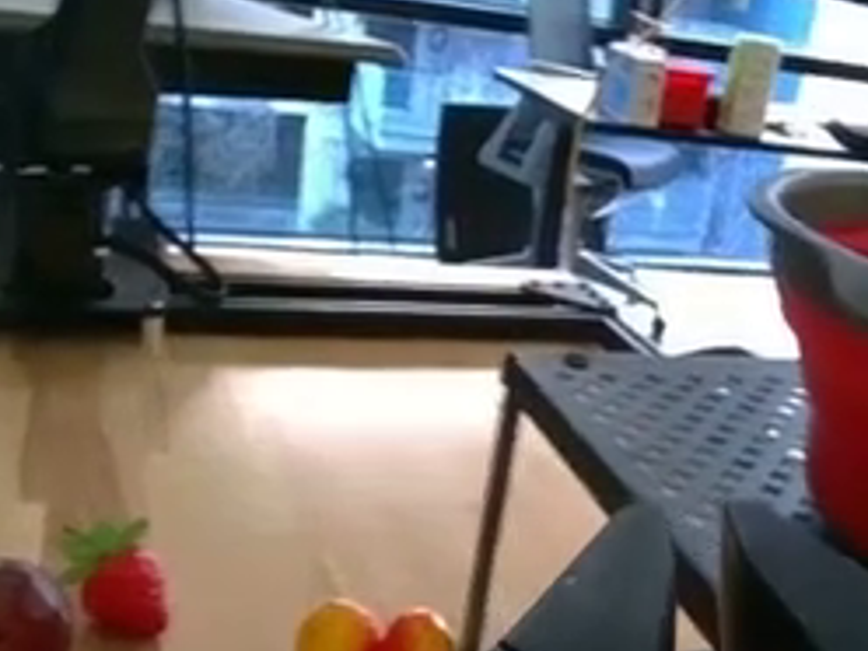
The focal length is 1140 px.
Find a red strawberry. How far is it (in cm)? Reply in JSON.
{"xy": [110, 561], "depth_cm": 42.4}
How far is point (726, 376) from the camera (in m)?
0.391
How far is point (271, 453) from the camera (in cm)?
58.7
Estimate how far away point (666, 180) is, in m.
3.426
